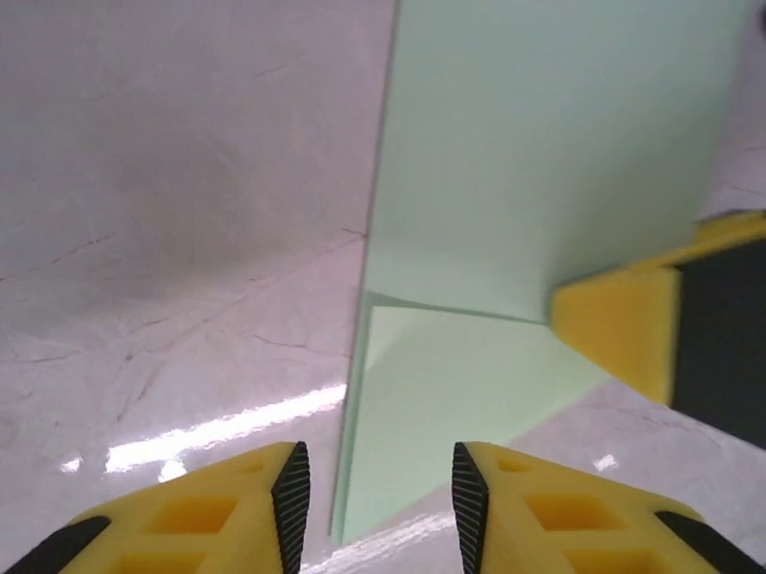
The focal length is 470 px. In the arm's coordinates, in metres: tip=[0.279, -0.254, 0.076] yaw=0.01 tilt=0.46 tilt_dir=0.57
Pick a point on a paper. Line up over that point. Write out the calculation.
Paper: pixel (450, 377)
Going straight down, the gripper lands at: (300, 360)
Offset right in the image ≈ 0.056 m
Offset up in the image ≈ -0.016 m
Image right, in the arm's axes = (cos(yaw), sin(yaw)) = (cos(0.01), sin(0.01)) = (1.000, 0.010)
Image up, in the arm's axes = (-sin(yaw), cos(yaw)) = (-0.010, 1.000)
Move = offset right × image right + offset up × image up = 0.056 × (1.000, 0.010) + (-0.016) × (-0.010, 1.000) = (0.056, -0.015) m
New position = tip + move = (0.279, -0.254) + (0.056, -0.015) = (0.335, -0.269) m
Length of the move = √(0.056² + (-0.015)²) = 0.058 m
Lined up already (within 0.02 m)? 0.058 ≥ 0.02, so no
